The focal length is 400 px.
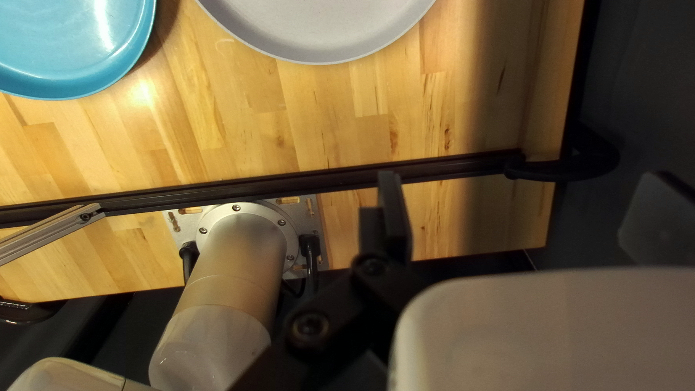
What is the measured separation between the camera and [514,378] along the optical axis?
6.1 centimetres

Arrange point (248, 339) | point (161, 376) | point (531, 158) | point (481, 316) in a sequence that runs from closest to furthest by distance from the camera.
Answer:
point (481, 316) → point (161, 376) → point (248, 339) → point (531, 158)

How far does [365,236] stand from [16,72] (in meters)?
0.45

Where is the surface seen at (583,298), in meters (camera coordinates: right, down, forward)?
(0.042, 0.019, 0.073)

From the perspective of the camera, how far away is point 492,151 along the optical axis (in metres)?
0.46

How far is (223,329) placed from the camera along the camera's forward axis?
1.109ft

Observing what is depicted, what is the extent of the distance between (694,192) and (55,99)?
1.577ft

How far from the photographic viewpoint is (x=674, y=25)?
39.5 cm

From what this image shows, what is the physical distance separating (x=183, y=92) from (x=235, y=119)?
5.8cm

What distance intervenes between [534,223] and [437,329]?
499 mm

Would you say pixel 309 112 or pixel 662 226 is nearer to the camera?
pixel 662 226

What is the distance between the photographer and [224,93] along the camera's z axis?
0.42m

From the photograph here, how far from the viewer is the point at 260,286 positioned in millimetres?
392

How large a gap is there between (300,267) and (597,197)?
406 mm

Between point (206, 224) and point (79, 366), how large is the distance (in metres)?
0.25

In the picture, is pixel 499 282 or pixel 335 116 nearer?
pixel 499 282

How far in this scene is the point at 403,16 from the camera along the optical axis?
373mm

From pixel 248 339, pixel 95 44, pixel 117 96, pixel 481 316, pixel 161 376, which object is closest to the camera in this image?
pixel 481 316

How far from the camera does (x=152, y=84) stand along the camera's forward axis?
0.41 meters

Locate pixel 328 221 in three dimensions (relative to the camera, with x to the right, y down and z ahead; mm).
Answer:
(-23, 32, 502)

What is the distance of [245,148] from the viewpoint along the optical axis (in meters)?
0.45

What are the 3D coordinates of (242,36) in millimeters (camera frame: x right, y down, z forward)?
(-96, -145, 368)

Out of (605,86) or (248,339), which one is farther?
(605,86)
